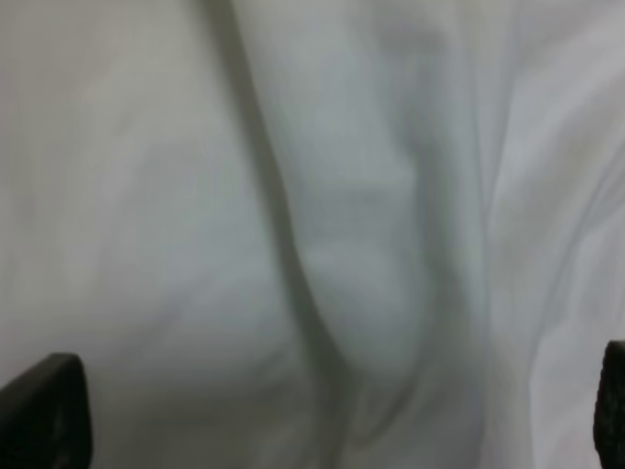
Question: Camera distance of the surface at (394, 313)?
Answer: 0.186 meters

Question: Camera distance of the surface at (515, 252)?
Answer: 0.189 meters

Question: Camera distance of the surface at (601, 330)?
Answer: 0.204 meters

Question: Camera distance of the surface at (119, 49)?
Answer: 0.159 meters

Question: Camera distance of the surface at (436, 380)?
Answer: 0.193 meters

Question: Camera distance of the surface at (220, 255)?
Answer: 0.179 meters

